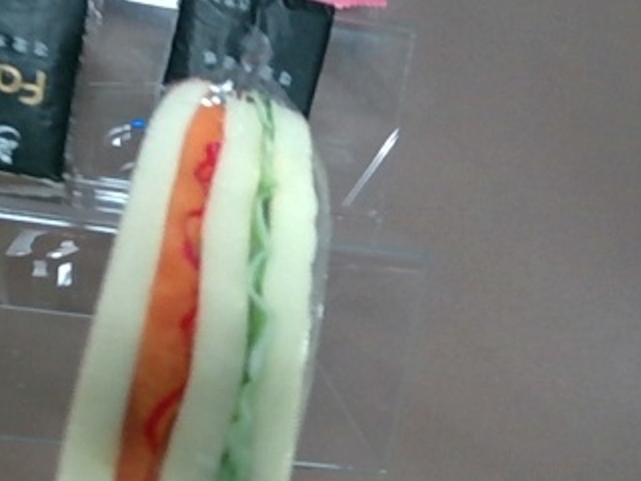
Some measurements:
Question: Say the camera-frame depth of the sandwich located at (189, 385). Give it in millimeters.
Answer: Somewhere near 175 millimeters.

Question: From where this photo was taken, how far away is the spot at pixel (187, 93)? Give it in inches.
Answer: That's 8.6 inches.

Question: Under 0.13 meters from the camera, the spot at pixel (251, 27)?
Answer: No.

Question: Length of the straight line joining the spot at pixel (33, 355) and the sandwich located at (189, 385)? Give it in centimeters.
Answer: Roughly 23.1 centimeters in a straight line.

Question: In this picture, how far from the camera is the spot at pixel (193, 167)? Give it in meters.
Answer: 0.204 meters from the camera.

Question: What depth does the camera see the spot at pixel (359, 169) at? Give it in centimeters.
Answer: Maybe 40.2 centimeters.

